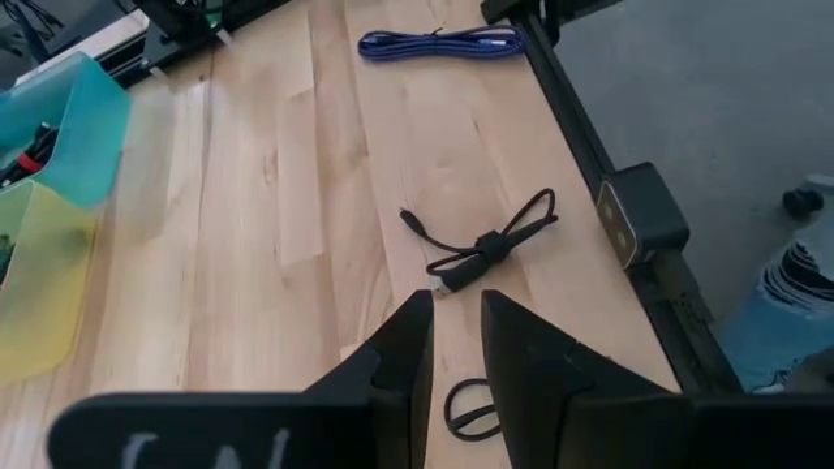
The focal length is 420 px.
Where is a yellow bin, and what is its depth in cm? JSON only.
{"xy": [47, 227], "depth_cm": 40.9}
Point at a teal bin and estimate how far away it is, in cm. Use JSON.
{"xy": [73, 91], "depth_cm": 46.9}
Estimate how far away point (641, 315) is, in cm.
24.1
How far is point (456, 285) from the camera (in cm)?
28.0
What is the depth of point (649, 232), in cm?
20.5
